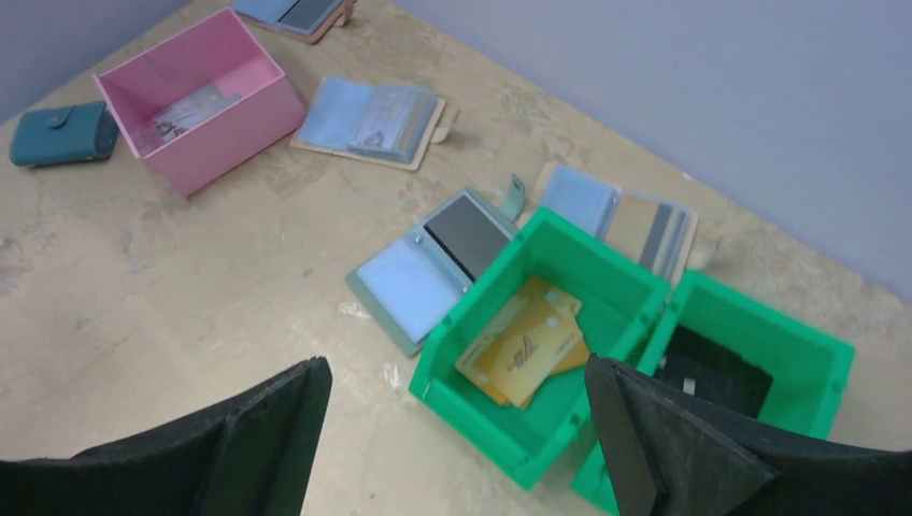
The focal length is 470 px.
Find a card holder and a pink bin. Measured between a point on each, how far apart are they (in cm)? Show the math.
Card holder: pixel (374, 124), depth ≈ 52.1 cm
Pink bin: pixel (213, 54), depth ≈ 56.5 cm
Gap across the image ≈ 23.0 cm
Depth gap = 56.5 - 52.1 = 4.4 cm
Total distance = √(gap across the image² + depth gap²) = √(23.0² + 4.4²) = 23.4 cm
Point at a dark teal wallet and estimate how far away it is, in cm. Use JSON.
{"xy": [65, 134], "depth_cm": 54.3}
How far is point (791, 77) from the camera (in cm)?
34.5
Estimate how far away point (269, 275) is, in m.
0.469
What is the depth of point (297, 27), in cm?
61.4
